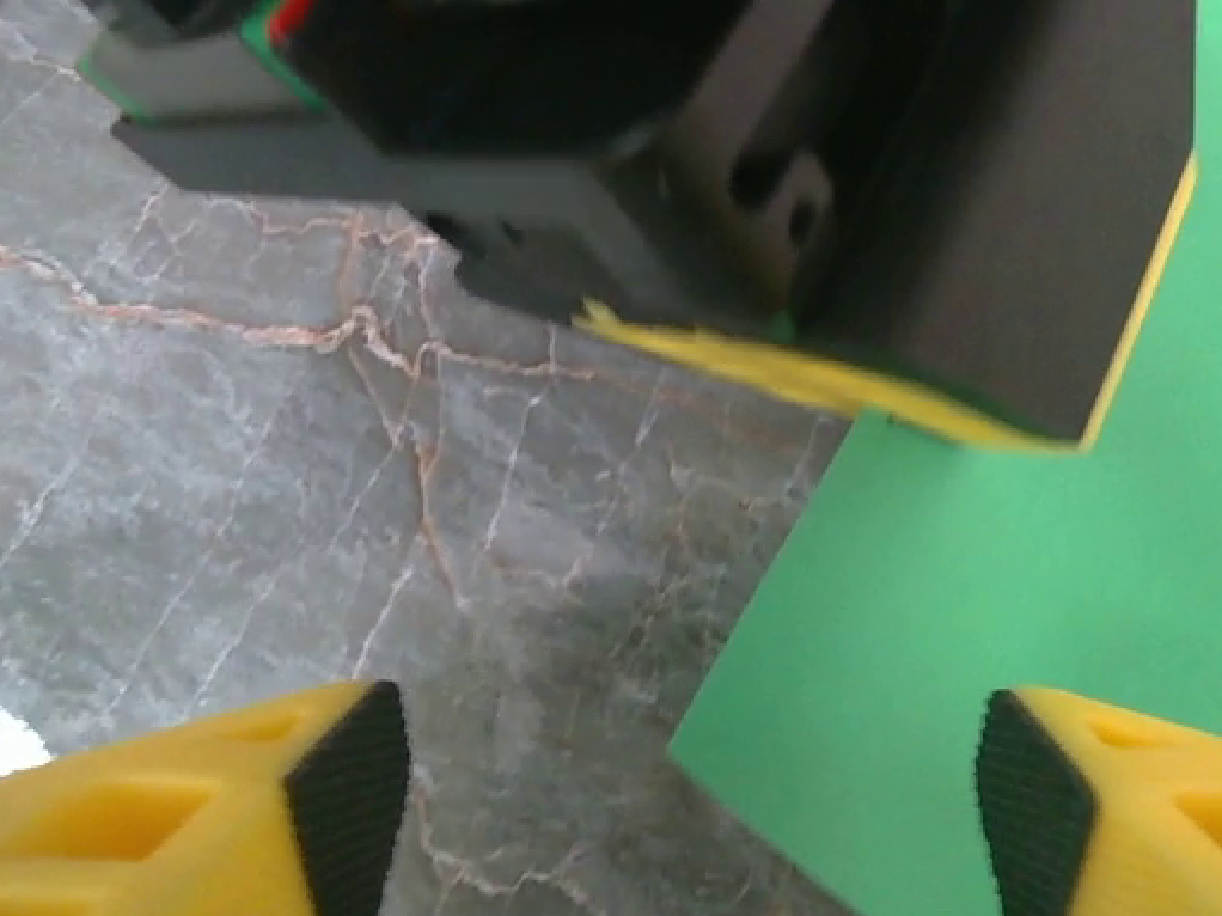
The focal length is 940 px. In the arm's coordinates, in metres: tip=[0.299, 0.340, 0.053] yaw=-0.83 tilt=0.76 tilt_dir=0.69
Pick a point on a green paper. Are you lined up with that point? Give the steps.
Green paper: pixel (1204, 572)
Spot straight below the gripper: (680, 712)
Error right in the picture ≈ 0.077 m
Error up in the picture ≈ 0.019 m
Picture right, in the arm's axes = (cos(yaw), sin(yaw)) = (cos(-0.83), sin(-0.83)) = (0.675, -0.738)
Picture up, in the arm's axes = (-sin(yaw), cos(yaw)) = (0.738, 0.675)
Move = error right · picture right + error up · picture up = 0.077 · (0.675, -0.738) + 0.019 · (0.738, 0.675) = (0.066, -0.044) m
New position = tip + move = (0.299, 0.340) + (0.066, -0.044) = (0.365, 0.296) m
Length of the move = √(0.066² + (-0.044)²) = 0.079 m
Lined up (within 0.02 m)? 0.079 ≥ 0.02, so no
